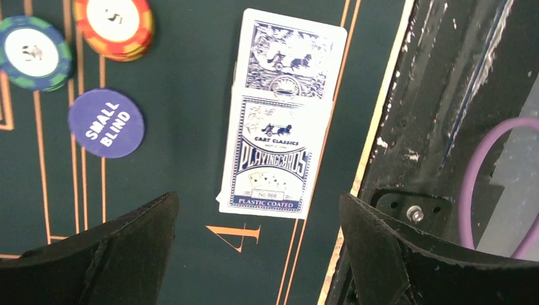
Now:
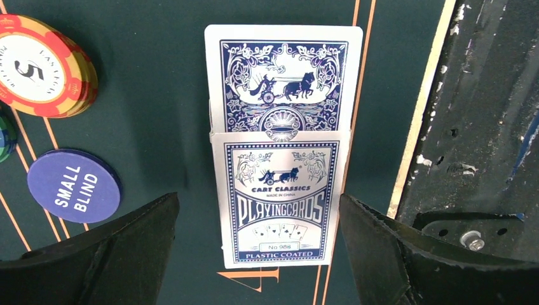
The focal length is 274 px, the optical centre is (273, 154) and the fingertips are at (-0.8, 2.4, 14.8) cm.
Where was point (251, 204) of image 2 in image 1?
[252, 151]
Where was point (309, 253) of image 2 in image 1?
[290, 204]
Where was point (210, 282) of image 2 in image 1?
[198, 235]
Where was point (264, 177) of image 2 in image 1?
[265, 128]
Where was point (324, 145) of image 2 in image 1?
[312, 110]
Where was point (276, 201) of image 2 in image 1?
[271, 151]
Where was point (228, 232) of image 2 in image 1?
[229, 174]
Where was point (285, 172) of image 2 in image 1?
[281, 127]
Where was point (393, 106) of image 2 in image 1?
[362, 91]
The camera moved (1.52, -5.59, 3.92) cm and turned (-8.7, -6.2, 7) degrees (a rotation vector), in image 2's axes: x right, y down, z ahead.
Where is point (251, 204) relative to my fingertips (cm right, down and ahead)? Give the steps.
Match in image 1: (252, 151)
Lens distortion: small
Corrected for the turn = (252, 151) rotated by (8.7, 6.2, -7) degrees = (279, 110)
Parallax in y = 110 − 204 = -94 px
Pixels from centre = 110 − 154 = -44 px
Depth = (focal length × move down − pixels from centre × move ahead) / parallax = (274 × (-5.59) − (-44) × 3.92) / (-94) = (-1531.66 − (-172.48)) / (-94) = -1359.18 / (-94) = 14.5 cm
Right of the camera = (x − centre x) × depth / focal length = (251 − 273) × 14.5 / 274 = -1.2 cm
Down from the camera = (y − centre y) × depth / focal length = (204 − 154) × 14.5 / 274 = 2.6 cm
Offset = (right, down, depth) − fingertips = (-1.2, 2.6, 14.5) − (-0.8, 2.4, 14.8) = (-0.4, 0.2, -0.3) cm
Between the fingers? yes
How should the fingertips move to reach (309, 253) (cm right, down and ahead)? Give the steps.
Match in image 1: (290, 204)
Lens distortion: small
Corrected for the turn = (290, 204) rotated by (8.7, 6.2, -7) degrees = (323, 158)
Parallax in y = 158 − 253 = -95 px
Pixels from centre = 158 − 154 = 4 px
Depth = (focal length × move down − pixels from centre × move ahead) / parallax = (274 × (-5.59) − 4 × 3.92) / (-95) = (-1531.66 − 15.68) / (-95) = -1547.34 / (-95) = 16.3 cm
Right of the camera = (x − centre x) × depth / focal length = (309 − 273) × 16.3 / 274 = 2.1 cm
Down from the camera = (y − centre y) × depth / focal length = (253 − 154) × 16.3 / 274 = 5.9 cm
Offset = (right, down, depth) − fingertips = (2.1, 5.9, 16.3) − (-0.8, 2.4, 14.8) = (2.9, 3.5, 1.5) cm
Between the fingers? no
